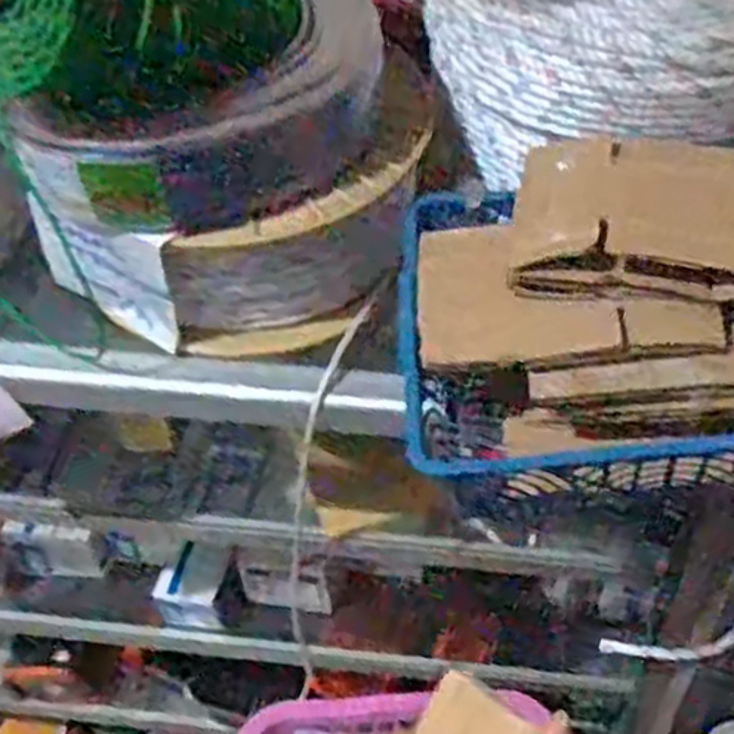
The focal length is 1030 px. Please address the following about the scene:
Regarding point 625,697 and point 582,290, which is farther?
point 625,697

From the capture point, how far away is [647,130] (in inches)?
25.77

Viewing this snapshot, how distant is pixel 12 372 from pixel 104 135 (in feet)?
0.706

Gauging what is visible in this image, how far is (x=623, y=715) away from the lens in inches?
38.51

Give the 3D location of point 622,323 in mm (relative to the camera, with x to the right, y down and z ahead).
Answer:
(149, -25, 595)

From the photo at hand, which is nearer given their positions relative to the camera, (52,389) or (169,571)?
(52,389)

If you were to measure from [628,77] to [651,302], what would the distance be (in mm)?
143

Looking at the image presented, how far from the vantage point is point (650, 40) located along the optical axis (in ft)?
2.039

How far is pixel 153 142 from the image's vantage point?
641 mm

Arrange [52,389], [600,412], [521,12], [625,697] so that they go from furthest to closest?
[625,697], [52,389], [521,12], [600,412]

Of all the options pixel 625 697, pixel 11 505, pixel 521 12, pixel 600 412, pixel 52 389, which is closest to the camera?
pixel 600 412

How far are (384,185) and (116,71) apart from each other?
0.177 metres

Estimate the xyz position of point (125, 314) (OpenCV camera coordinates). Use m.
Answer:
(-0.162, -0.034, 0.723)

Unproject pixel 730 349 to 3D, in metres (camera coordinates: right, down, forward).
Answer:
(0.213, -0.010, 0.591)

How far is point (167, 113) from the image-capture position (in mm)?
637

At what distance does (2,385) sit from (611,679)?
0.625 m

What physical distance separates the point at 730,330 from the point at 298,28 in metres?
0.323

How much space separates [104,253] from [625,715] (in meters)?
0.659

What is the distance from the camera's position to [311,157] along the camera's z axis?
2.209 feet

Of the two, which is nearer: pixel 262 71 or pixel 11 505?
pixel 262 71

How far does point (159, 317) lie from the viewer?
71.4 cm

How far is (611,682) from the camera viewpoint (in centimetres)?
99.0

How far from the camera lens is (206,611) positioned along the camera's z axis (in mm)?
1083
